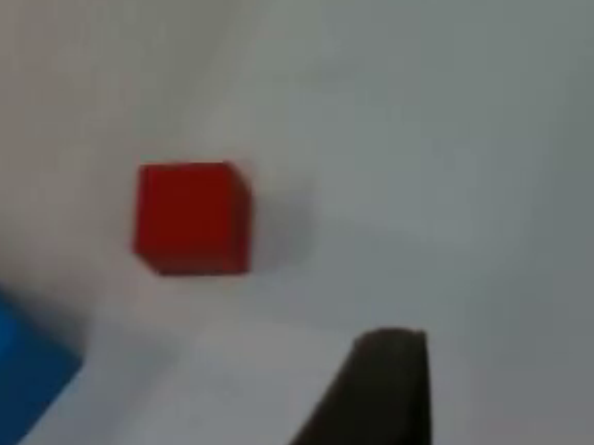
* **estimated width of the red block:** 3.7 centimetres
* **the red block depth estimate:** 38.2 centimetres
